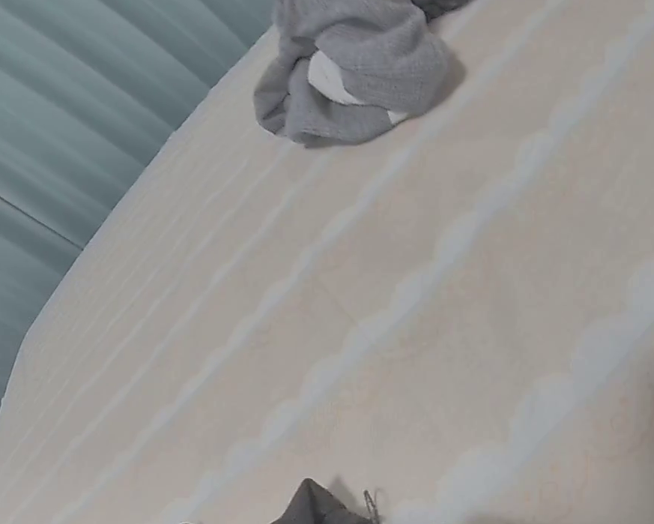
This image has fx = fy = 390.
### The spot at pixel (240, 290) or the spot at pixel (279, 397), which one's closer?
the spot at pixel (279, 397)

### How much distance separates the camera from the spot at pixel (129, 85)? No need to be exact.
~1201 mm

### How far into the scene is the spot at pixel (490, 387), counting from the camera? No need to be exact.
~126 mm

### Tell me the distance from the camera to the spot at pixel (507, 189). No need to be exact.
~176 mm

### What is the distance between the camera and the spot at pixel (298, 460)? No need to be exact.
~150 mm

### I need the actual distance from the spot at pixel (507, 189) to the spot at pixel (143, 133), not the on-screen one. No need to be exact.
~1393 mm

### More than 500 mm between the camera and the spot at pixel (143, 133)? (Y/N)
Y

